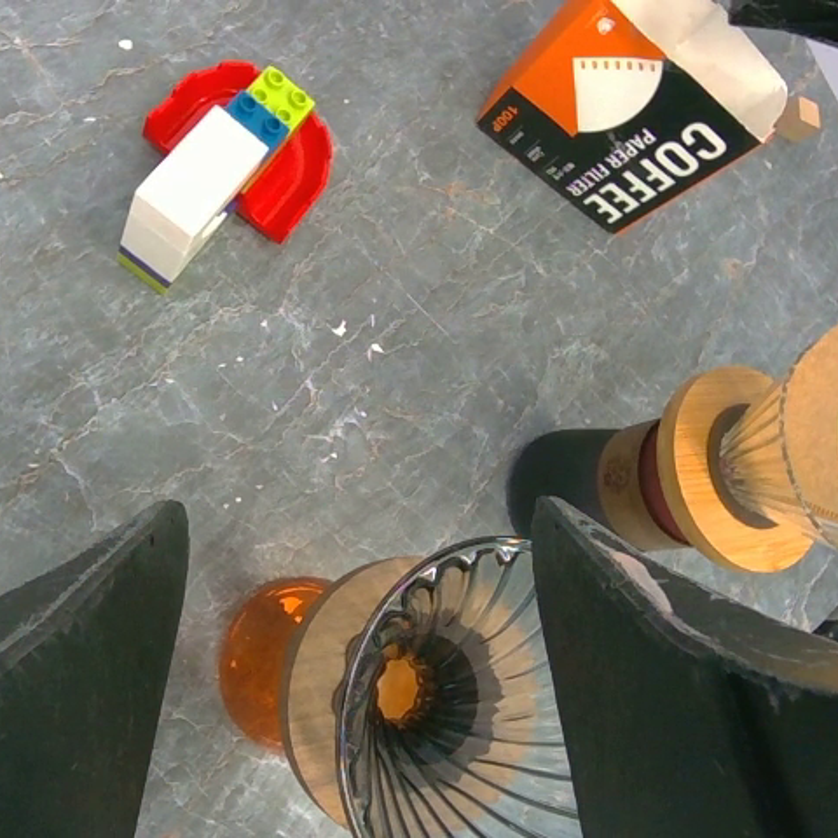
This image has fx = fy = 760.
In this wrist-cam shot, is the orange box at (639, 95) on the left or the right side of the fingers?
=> right
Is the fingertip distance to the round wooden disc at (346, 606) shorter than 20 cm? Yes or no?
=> yes
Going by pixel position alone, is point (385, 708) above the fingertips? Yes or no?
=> no
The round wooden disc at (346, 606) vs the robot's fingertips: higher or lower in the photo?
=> lower
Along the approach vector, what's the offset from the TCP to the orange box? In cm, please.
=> roughly 35.7 cm
